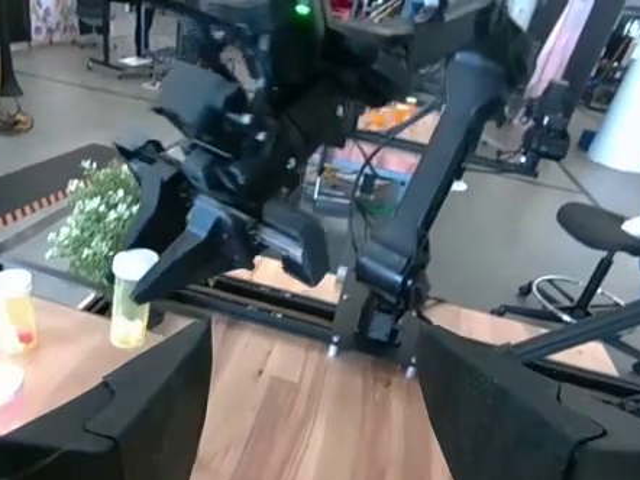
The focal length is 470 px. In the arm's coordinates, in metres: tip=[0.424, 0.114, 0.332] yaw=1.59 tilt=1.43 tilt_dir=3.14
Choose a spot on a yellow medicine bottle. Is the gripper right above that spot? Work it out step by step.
Yellow medicine bottle: pixel (129, 299)
Where the gripper would land: below the image
Error right in the image ≈ -0.093 m
Error up in the image ≈ 0.162 m
Image right, in the arm's axes = (cos(yaw), sin(yaw)) = (cos(1.59), sin(1.59)) = (-0.019, 1.000)
Image up, in the arm's axes = (-sin(yaw), cos(yaw)) = (-1.000, -0.019)
Move = error right × image right + error up × image up = -0.093 × (-0.019, 1.000) + 0.162 × (-1.000, -0.019) = (-0.160, -0.096) m
Target = tip + move = (0.424, 0.114) + (-0.160, -0.096) = (0.264, 0.018) m
Length of the move = √((-0.160)² + (-0.096)²) = 0.187 m
Lined up (within 0.02 m)? 0.187 ≥ 0.02, so no
